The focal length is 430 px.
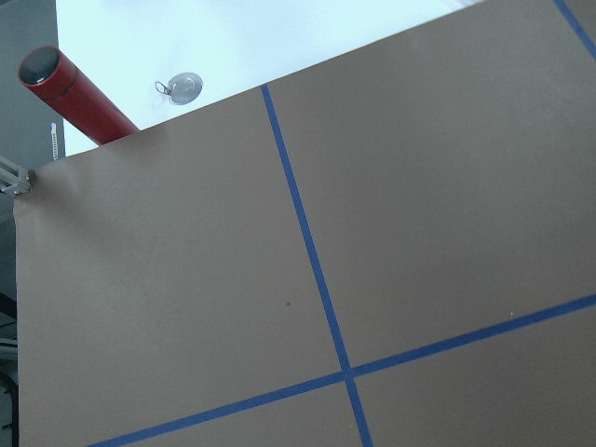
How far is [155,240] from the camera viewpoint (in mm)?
557

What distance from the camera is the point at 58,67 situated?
533 millimetres

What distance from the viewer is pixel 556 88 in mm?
514

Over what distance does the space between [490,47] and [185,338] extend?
52.3 centimetres

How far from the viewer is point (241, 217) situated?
0.54 metres

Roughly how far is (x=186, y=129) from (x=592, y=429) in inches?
22.68

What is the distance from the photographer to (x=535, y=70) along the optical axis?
0.53 m

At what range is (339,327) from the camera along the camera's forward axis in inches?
18.70

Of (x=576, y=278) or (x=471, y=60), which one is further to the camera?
(x=471, y=60)

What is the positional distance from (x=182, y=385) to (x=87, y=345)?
0.14 m

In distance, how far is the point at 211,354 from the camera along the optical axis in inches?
19.41

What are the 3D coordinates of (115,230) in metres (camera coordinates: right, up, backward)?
(-0.243, -0.007, -0.574)

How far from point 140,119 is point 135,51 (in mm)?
138

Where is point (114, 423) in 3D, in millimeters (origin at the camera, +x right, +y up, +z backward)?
(-209, -225, -489)

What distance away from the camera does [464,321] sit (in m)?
0.45

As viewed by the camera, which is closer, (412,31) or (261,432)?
(261,432)

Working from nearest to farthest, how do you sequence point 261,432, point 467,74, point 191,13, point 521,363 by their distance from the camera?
1. point 521,363
2. point 261,432
3. point 467,74
4. point 191,13

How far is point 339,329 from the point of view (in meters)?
0.47

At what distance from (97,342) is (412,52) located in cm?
54.4

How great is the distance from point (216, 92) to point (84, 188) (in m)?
0.25

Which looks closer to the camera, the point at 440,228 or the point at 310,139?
the point at 440,228

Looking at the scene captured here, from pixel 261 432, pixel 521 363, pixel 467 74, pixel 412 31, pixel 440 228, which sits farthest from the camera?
pixel 412 31

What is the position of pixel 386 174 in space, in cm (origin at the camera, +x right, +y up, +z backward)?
(10.6, 6.1, -52.3)
